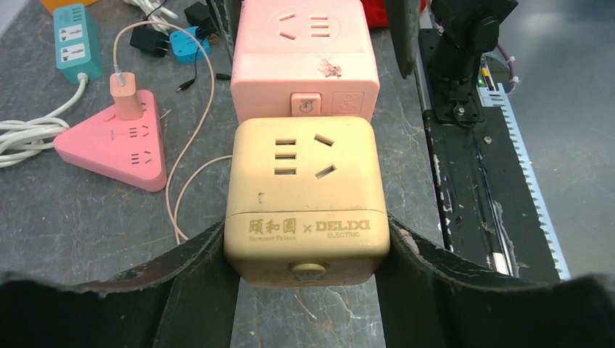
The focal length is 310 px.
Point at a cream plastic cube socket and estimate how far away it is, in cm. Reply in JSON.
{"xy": [306, 228], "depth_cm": 10.1}
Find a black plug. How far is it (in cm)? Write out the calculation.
Location: (148, 40)
Edges: (145, 52), (154, 29)
Span in the image = √((154 - 145)² + (52 - 29)²) = 25 px
Real span ≈ 4.1 cm
Distance = focal length × real span / span in the image = 310 × 4.1 / 25 = 50.8 cm
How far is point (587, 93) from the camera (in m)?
0.472
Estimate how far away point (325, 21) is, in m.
0.137
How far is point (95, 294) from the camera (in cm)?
4.2
